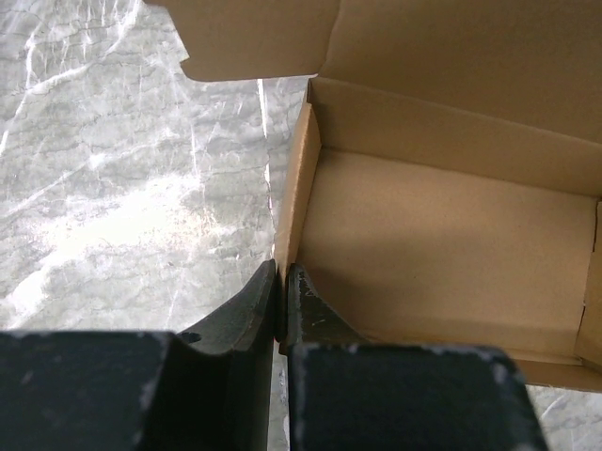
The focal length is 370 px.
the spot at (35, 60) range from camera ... 0.17 metres
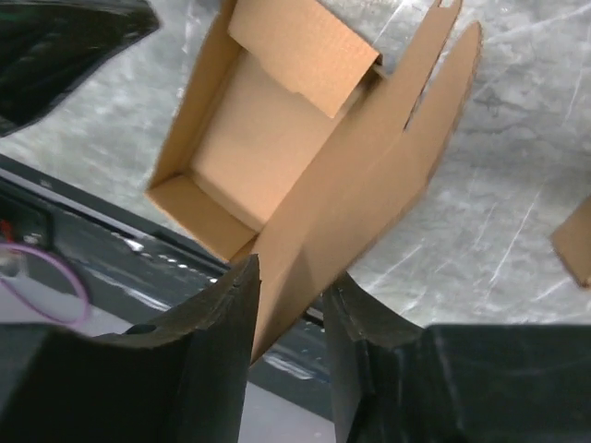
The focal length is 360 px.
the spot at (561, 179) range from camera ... 0.24 metres
